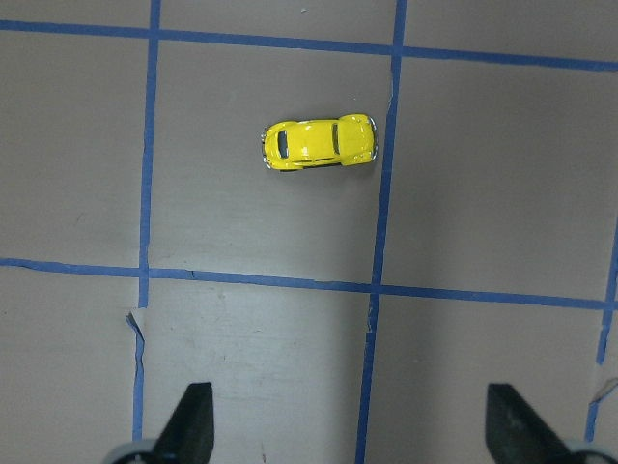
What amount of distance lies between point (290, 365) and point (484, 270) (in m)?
0.230

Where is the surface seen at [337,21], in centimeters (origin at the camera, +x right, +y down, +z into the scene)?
(2.4, -20.7, 44.1)

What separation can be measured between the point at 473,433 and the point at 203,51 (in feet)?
1.625

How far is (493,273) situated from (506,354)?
0.297ft

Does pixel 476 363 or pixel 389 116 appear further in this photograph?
pixel 476 363

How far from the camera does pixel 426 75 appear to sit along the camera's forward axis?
0.445m

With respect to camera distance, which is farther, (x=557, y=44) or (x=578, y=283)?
(x=578, y=283)

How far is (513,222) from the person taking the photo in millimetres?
461

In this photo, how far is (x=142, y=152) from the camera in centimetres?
45.9

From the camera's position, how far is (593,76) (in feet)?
1.453

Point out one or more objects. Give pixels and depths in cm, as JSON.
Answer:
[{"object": "car", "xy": [319, 144], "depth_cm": 42.3}]

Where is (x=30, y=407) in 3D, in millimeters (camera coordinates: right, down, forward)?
(-316, 197, 497)

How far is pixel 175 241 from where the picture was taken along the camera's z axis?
47.0 cm

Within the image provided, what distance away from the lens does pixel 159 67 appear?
0.449 metres

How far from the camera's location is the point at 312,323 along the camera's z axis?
1.569ft

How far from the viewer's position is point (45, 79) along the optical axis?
1.484 ft

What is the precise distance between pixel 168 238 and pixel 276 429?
241 millimetres
